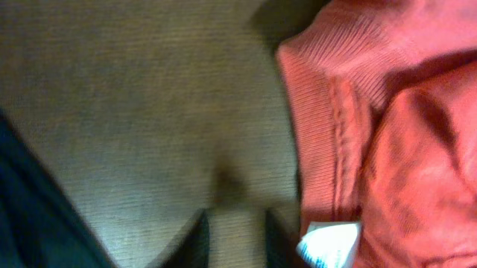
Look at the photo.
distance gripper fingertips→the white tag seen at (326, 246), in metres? 0.039 metres.
